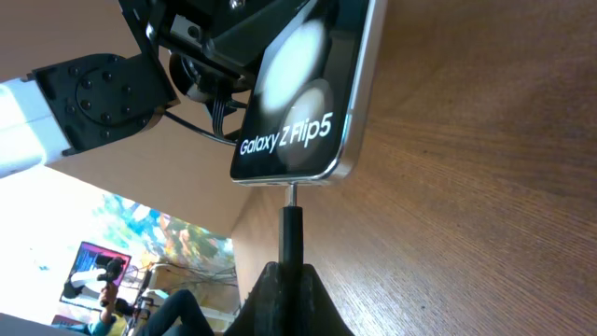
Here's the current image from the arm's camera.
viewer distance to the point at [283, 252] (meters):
0.1
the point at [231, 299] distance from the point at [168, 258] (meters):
0.6
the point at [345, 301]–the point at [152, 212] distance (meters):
2.2
